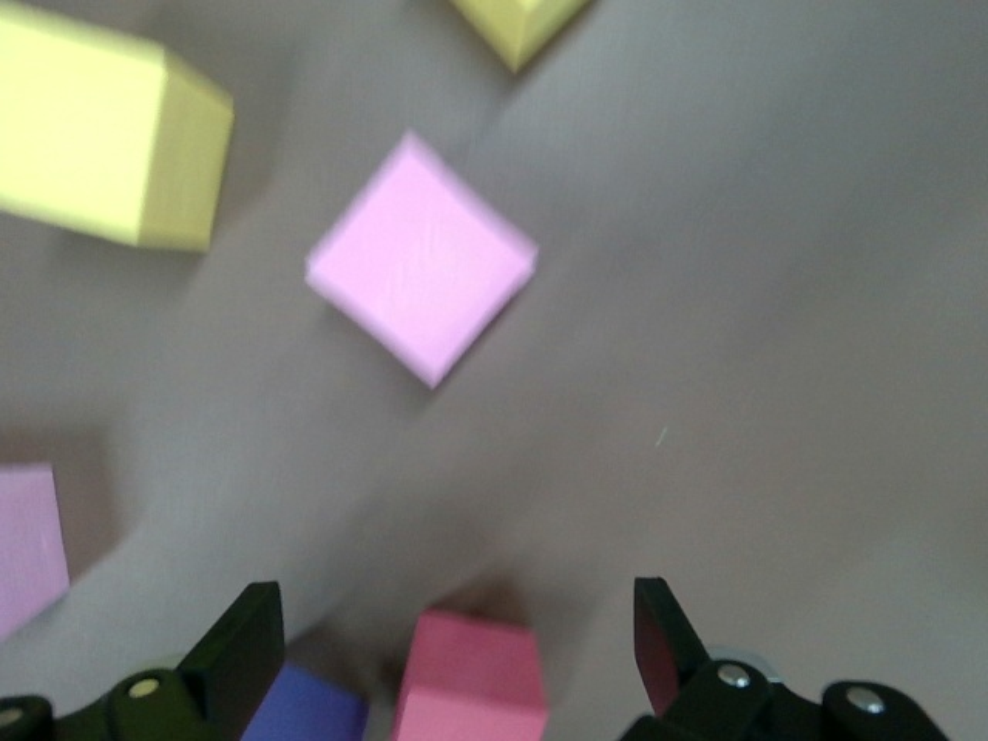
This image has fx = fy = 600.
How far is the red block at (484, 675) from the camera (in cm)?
27.8
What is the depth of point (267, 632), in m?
0.139
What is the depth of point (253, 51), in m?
0.258
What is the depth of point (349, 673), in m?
0.308
